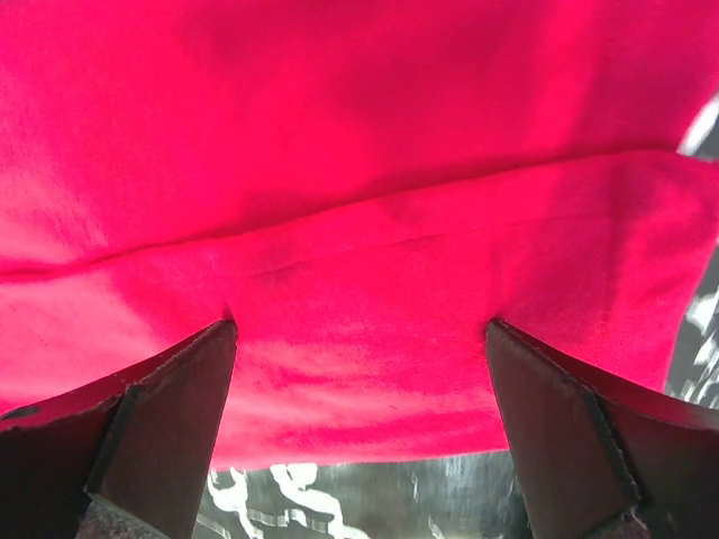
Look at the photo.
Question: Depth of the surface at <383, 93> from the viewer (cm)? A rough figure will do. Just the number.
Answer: 11

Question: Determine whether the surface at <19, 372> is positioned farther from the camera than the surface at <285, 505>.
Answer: no

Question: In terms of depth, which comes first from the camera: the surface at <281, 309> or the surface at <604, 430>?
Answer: surface at <604, 430>

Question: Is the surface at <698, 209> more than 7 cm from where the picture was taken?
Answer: yes

